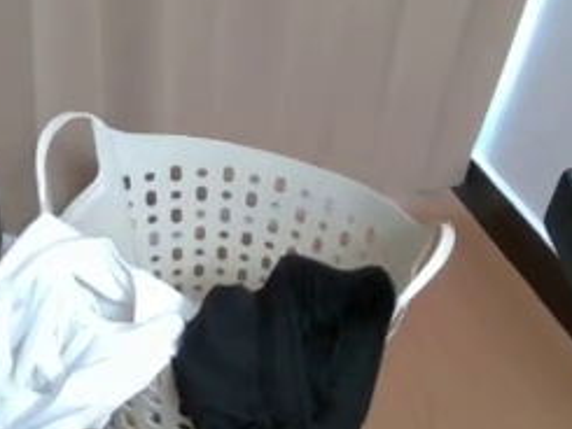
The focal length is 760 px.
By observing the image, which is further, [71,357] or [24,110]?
[24,110]

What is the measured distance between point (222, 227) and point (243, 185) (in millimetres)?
75

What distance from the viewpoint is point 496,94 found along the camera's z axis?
1.419 metres

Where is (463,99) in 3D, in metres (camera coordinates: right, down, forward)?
(0.316, -0.206, 1.403)

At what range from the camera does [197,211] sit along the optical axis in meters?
1.042

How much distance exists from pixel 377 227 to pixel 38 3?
0.540m

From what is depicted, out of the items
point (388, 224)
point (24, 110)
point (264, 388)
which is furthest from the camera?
point (24, 110)

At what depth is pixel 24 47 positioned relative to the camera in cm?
104.5

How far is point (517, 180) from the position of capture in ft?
4.556

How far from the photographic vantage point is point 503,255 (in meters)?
1.417

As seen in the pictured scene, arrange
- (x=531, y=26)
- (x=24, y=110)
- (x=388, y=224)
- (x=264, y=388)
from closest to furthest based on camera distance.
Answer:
(x=264, y=388), (x=388, y=224), (x=24, y=110), (x=531, y=26)

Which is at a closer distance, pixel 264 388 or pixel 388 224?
pixel 264 388

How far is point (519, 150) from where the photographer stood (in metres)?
1.373

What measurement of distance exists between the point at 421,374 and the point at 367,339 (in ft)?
1.639

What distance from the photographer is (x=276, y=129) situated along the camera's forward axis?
1316 millimetres

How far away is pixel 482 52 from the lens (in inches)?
53.01

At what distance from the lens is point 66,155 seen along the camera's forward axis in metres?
0.908

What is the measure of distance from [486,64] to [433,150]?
185 mm

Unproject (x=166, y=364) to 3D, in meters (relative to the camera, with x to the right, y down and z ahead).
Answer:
(-0.112, 0.142, 0.712)

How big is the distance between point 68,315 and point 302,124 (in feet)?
2.279

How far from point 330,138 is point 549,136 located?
36.2cm

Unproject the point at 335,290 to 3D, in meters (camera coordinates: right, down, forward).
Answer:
(0.046, 0.072, 0.728)

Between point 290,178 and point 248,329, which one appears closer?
point 248,329
